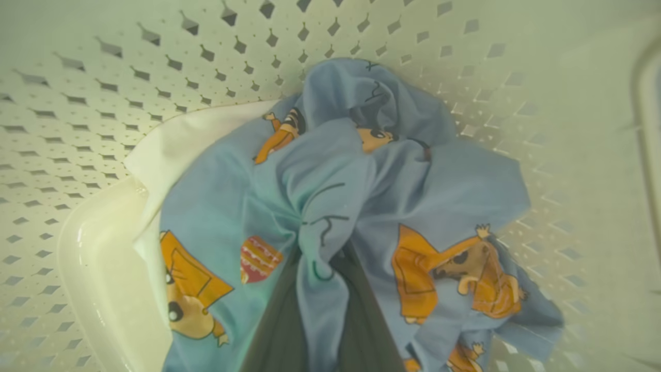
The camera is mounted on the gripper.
Prompt: In three-dimensional space, how far apart are the surface at column 117, row 349 and the surface at column 56, row 230 in metres? Number only.
Response: 0.086

Prompt: Range to the surface at column 100, row 301 in metres? Number only.
Response: 0.154

Prompt: i need the depth for the surface at column 56, row 230
Report lengths in metres. Number only.
Response: 0.125

Prompt: What's the camera's distance to the surface at column 120, row 254 in metres? Number only.
Response: 0.154

Prompt: is the camera less than 0.3 metres away from the surface at column 74, row 347
Yes or no?
Response: Yes.

Prompt: Estimate how far from the lens the surface at column 117, row 349 is. Report lengths in metres. Number only.
Response: 0.155

Prompt: Can you measure the surface at column 145, row 334 to the surface at column 74, row 347 in metres? Number only.
Response: 0.036

Prompt: the camera and the surface at column 157, row 339 more than 0.3 metres apart? Yes or no?
Response: No.

